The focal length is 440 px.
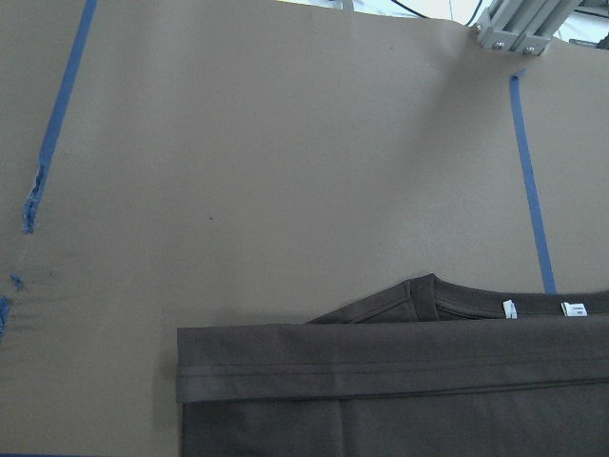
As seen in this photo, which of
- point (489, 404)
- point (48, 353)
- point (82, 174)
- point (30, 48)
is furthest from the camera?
point (30, 48)

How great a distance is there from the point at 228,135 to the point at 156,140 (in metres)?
0.057

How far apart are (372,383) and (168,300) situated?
152mm

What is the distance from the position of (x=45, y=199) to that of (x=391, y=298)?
26.5 cm

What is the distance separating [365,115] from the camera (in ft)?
1.287

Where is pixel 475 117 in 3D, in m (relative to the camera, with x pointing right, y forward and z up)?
(0.158, 0.410, 0.105)

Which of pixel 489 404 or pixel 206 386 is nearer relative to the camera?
pixel 206 386

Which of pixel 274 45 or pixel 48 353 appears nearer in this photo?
pixel 48 353

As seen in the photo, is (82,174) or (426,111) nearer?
(82,174)

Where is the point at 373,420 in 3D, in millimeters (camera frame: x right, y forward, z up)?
(46, 296, -127)

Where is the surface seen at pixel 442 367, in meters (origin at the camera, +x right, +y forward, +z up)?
(0.098, 0.316, -0.097)

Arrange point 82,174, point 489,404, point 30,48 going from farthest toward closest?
point 30,48, point 82,174, point 489,404

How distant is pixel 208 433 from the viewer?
0.920ft

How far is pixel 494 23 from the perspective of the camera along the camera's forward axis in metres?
0.416

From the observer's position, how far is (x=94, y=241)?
317mm

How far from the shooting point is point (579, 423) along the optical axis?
1.031ft

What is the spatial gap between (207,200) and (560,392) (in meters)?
0.298

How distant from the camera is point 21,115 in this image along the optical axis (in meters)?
0.346

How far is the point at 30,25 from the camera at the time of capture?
0.378 meters

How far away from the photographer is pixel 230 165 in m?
0.355

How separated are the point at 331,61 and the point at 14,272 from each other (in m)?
0.310

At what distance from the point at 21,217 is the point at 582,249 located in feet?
1.448

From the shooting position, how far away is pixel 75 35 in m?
0.380
